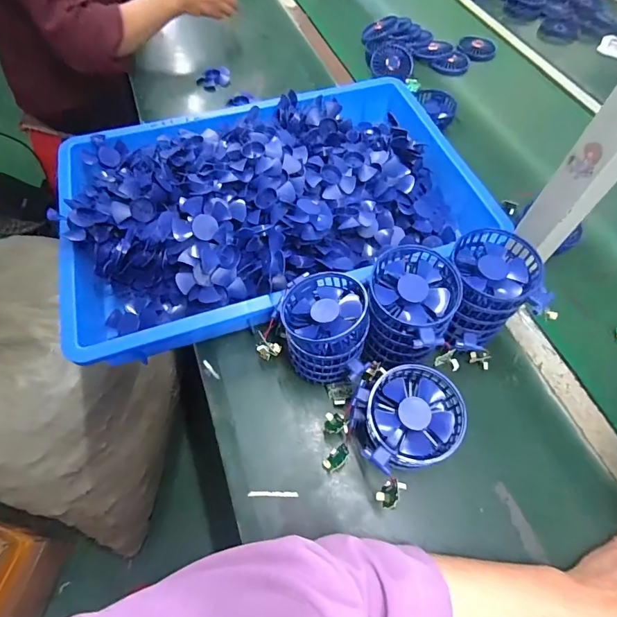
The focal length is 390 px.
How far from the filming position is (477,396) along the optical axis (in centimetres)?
48.9

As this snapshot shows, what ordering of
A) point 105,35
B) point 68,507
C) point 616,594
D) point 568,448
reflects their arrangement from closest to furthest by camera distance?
point 616,594, point 568,448, point 105,35, point 68,507

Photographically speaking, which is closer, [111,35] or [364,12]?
[111,35]

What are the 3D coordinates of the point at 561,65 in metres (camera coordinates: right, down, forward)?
(0.564, -0.543, 0.852)

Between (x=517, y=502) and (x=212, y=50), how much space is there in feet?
3.303

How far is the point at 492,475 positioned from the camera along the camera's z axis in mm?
456

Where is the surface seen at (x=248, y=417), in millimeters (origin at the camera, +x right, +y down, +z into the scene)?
(-73, 131, 476)

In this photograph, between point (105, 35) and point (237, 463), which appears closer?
point (237, 463)

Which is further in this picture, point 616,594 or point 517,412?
point 517,412

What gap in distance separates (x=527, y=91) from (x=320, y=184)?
0.557 metres

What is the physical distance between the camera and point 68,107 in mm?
1046

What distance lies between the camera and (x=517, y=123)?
0.736 metres

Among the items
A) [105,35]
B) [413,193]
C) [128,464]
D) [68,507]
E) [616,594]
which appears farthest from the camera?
[128,464]

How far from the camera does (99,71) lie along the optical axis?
72.3 centimetres

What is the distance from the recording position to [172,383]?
0.994 m

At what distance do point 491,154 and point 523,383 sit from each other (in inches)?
17.38

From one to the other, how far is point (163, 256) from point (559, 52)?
98.4 centimetres

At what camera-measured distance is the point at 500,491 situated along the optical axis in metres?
0.446

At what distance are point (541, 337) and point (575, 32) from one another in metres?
0.805

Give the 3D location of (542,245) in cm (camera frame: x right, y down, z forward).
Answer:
(25.7, -7.0, 42.8)

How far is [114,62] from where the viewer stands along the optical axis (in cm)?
72.2

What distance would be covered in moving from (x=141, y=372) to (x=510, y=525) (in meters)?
0.780

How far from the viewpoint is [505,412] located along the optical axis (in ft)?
1.579
